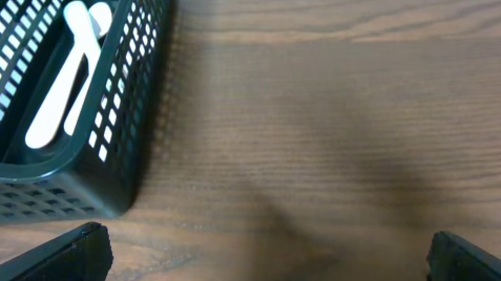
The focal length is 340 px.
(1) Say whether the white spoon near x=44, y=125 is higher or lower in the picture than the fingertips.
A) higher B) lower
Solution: A
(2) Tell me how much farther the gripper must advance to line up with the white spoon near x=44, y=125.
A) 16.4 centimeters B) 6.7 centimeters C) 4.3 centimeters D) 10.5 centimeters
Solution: A
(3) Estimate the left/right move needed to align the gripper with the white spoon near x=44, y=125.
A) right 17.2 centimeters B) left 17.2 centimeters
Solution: B
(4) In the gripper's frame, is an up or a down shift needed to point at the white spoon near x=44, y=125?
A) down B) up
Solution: A
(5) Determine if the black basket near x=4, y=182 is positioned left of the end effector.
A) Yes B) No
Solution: A
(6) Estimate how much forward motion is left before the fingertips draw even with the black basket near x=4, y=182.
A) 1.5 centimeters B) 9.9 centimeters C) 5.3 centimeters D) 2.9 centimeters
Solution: C
